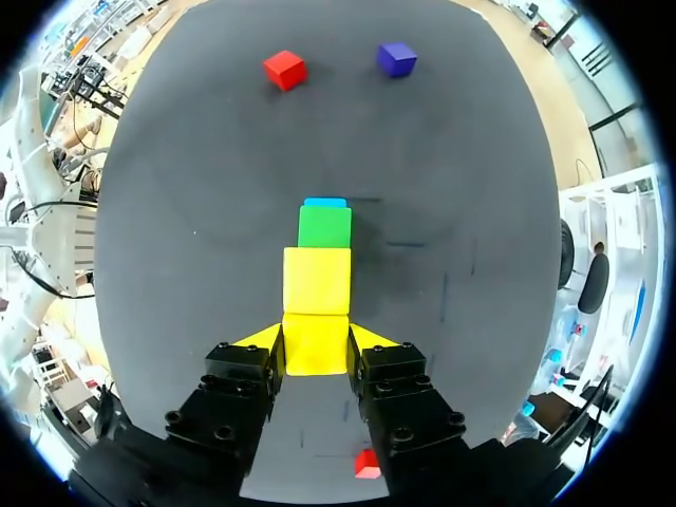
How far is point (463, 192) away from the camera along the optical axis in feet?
0.596

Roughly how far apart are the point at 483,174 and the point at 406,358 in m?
0.212

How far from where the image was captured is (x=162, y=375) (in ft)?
0.643

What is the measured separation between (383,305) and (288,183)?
0.446 feet

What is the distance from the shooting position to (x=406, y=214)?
0.606 feet

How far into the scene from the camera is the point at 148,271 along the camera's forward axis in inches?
7.75

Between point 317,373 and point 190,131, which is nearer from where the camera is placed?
point 317,373

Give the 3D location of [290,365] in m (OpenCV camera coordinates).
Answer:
(-0.015, 0.059, 0.097)

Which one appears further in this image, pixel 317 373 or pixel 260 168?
pixel 260 168

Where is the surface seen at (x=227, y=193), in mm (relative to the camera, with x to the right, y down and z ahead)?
(-89, -49, 193)

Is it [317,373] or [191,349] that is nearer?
[317,373]

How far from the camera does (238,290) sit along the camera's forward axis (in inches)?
7.52

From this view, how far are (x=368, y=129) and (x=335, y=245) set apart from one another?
0.425ft

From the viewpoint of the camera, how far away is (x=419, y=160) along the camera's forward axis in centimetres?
18.4

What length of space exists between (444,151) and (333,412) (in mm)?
288

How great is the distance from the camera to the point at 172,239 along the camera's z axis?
0.195 meters

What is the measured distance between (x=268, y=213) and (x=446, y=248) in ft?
0.535

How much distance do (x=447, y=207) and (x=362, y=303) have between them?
0.387 feet

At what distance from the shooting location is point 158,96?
0.201 metres

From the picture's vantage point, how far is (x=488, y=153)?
7.06 inches

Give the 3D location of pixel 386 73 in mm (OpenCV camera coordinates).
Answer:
(71, -192, 186)
